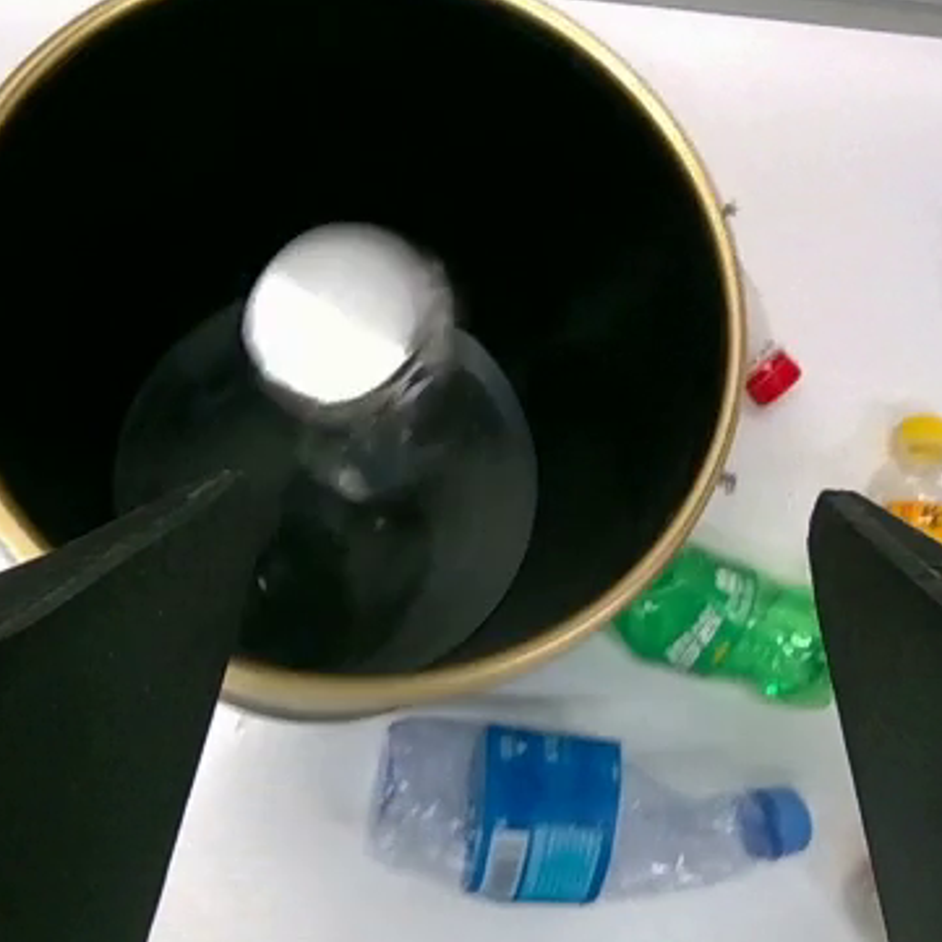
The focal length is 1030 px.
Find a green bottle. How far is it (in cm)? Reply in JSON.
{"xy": [716, 617], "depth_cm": 49.2}
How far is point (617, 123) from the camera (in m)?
0.328
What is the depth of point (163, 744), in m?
0.120
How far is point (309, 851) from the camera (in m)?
0.470
